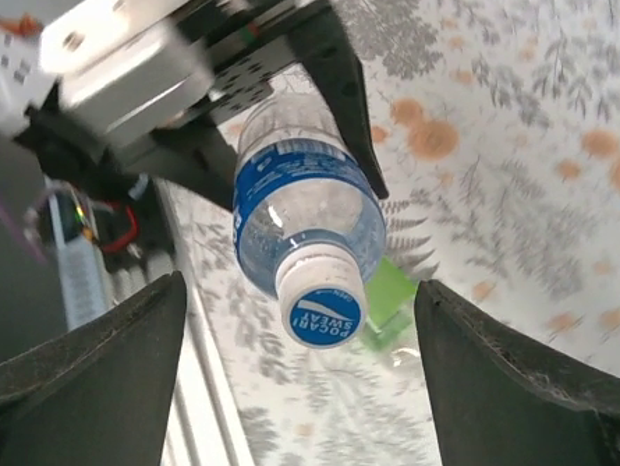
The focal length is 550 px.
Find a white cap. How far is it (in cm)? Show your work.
Pixel: (321, 290)
Opposite edges: (311, 244), (331, 346)
Span in pixels = √((331 − 311)² + (346 − 244)²) = 104 px
True span ≈ 3.6 cm
Depth = focal length × true span ÷ span in pixels = 550 × 3.6 ÷ 104 = 19.0 cm
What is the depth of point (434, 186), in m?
0.491
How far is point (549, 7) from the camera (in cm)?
55.2
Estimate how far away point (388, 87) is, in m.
0.555
